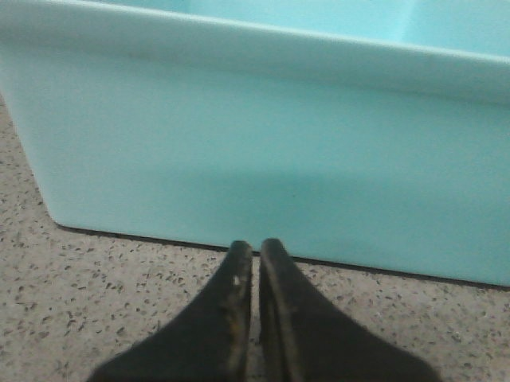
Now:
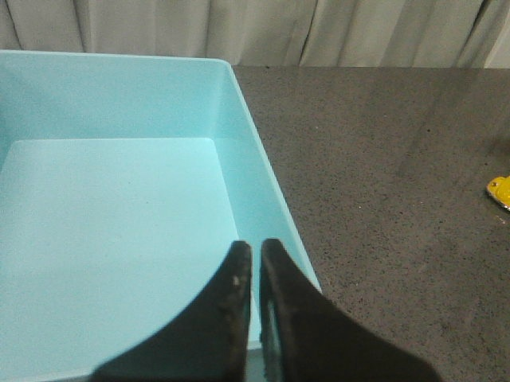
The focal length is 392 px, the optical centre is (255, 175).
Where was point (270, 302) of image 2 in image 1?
on the gripper
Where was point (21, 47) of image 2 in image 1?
out of view
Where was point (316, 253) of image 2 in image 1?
out of view
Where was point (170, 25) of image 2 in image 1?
out of view
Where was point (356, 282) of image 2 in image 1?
out of view
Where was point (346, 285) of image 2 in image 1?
out of view
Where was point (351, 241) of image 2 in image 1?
out of view
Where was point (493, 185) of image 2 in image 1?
out of view
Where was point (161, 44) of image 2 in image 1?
out of view
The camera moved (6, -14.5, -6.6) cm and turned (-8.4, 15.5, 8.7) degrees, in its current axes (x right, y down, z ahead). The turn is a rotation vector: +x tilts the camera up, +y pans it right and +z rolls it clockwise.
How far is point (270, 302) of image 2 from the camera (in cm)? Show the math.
In image 1: it moves with the camera, so can't triangulate
Estimated depth ~ 8.4 cm
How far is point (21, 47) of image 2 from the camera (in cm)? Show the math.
In image 1: out of view, so can't triangulate
Estimated depth ~ 54.9 cm
